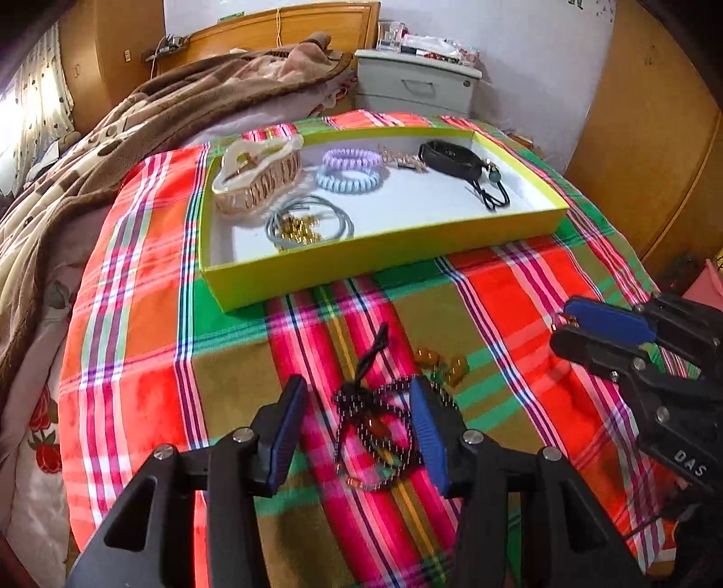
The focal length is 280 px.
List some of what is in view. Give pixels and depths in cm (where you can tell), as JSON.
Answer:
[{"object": "black band", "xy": [452, 158]}, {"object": "dark beaded necklace", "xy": [371, 420]}, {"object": "gold chain", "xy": [307, 223]}, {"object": "plaid cloth", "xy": [149, 316], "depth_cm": 13.7}, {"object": "yellow-green tray", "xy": [361, 267], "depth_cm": 15.4}, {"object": "brown blanket", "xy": [135, 126]}]

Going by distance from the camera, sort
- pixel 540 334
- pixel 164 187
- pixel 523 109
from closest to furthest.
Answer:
pixel 540 334 → pixel 164 187 → pixel 523 109

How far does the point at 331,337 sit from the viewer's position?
0.452 ft

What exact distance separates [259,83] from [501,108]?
0.99 m

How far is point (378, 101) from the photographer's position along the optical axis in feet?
2.39

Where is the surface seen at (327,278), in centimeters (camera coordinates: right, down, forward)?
(-1.6, -1.8, 15.2)

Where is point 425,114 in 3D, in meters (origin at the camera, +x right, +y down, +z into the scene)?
(0.223, -0.645, 0.725)

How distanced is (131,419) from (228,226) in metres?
0.14

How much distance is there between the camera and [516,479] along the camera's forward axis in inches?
2.41

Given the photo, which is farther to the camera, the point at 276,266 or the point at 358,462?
the point at 276,266

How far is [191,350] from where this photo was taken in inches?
5.01

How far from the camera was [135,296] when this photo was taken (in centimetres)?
14.4

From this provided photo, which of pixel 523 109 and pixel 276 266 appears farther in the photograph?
pixel 523 109

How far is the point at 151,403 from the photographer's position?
0.355 ft

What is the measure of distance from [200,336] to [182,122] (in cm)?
49.6

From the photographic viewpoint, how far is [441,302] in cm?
15.3

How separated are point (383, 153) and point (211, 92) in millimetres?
485

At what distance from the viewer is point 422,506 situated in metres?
0.10
